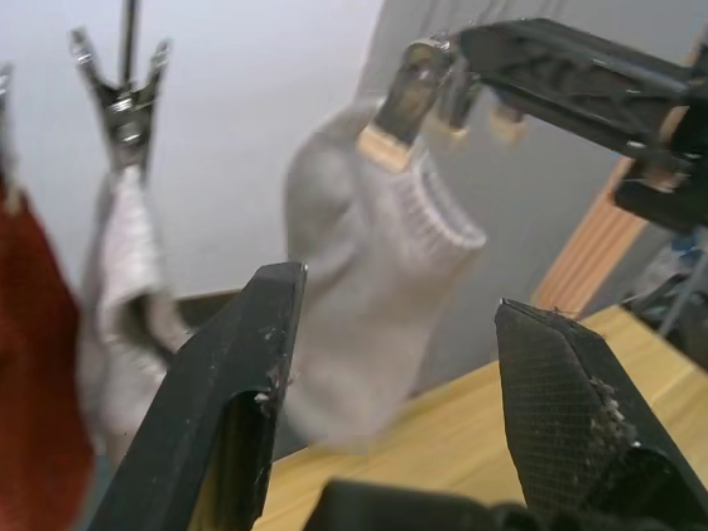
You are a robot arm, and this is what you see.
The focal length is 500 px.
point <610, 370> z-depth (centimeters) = 7.5
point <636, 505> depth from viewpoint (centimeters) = 6.3
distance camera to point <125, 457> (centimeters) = 6.4
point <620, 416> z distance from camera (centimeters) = 6.5
